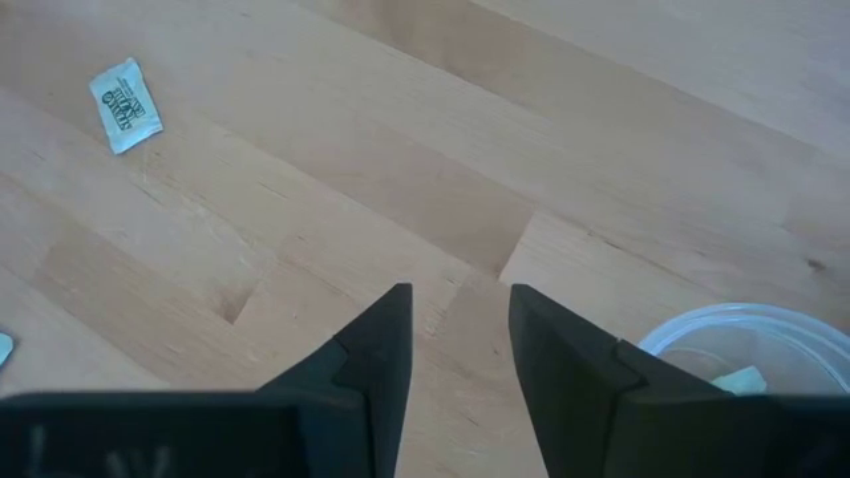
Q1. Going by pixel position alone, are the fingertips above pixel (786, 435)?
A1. Yes.

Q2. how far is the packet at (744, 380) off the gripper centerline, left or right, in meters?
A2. Around 0.139 meters to the right.

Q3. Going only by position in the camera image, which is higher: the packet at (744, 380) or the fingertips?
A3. In the camera image, the fingertips appear higher than the packet at (744, 380).

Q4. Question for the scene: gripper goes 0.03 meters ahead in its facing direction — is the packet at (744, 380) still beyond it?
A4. Yes.

